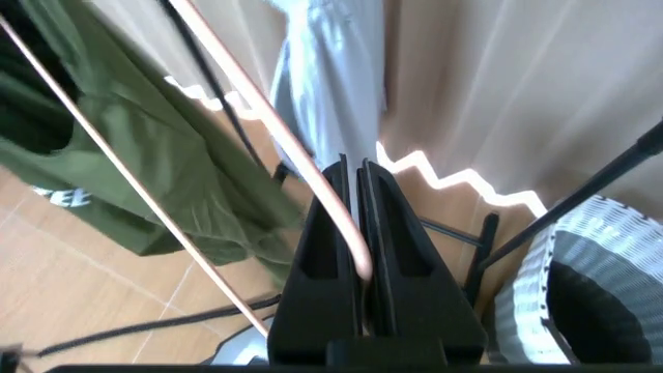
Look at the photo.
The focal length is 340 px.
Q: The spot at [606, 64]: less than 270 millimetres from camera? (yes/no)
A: no
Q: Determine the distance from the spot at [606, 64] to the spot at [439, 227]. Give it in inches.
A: The real-world distance between the spot at [606, 64] and the spot at [439, 227] is approximately 23.3 inches.
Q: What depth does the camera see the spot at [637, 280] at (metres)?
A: The spot at [637, 280] lies at roughly 0.719 metres from the camera.
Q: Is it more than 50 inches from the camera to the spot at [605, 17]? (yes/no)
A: no
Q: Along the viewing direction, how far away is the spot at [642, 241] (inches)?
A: Along the camera's viewing axis, the spot at [642, 241] is 25.8 inches out.
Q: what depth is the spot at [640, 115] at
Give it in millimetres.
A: Measured from the camera, the spot at [640, 115] is 706 millimetres away.
